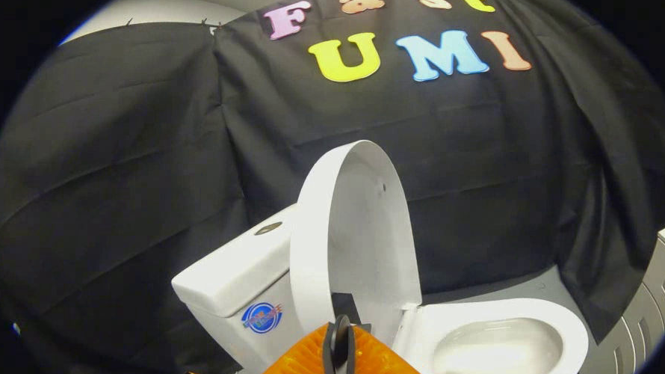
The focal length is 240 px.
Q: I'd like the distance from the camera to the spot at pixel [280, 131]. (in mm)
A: About 1041mm.
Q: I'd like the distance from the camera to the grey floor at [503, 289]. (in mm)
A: About 804mm.
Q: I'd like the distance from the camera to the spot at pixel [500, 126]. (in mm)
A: About 873mm.
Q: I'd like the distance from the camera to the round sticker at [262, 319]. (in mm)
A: About 227mm.
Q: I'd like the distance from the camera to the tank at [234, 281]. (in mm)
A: About 216mm.
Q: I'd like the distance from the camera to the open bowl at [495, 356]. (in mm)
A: About 324mm.
